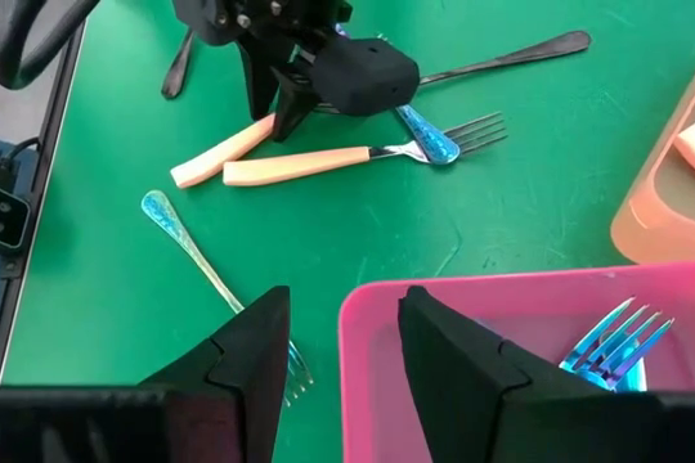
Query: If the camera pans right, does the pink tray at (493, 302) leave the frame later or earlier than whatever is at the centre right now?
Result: later
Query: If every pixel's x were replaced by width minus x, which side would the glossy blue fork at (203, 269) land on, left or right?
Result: right
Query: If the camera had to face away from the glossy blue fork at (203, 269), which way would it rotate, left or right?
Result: right
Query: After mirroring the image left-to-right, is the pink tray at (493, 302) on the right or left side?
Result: left
